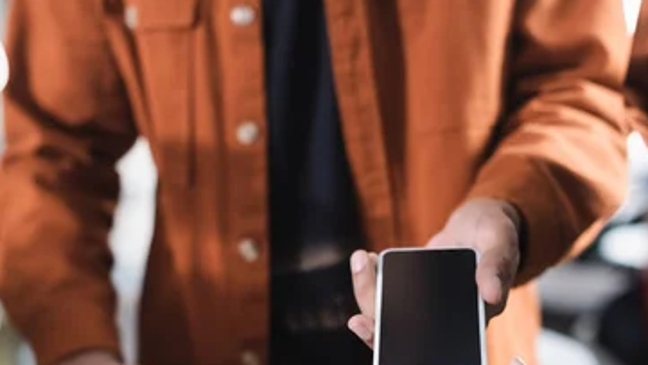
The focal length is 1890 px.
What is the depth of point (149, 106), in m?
1.79
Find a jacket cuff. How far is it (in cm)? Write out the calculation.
Location: (70, 337)
Endpoints: (27, 340), (115, 331)
Size in pixels = √((115 − 27)² + (340 − 331)²) = 88 px
Actual size ≈ 8.0 cm
Depth = focal length × actual size / size in pixels = 1890 × 8.0 / 88 = 171.8 cm
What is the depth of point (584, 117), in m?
1.69
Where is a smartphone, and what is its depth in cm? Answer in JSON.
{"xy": [428, 319], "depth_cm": 138.0}
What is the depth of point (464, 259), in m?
1.41
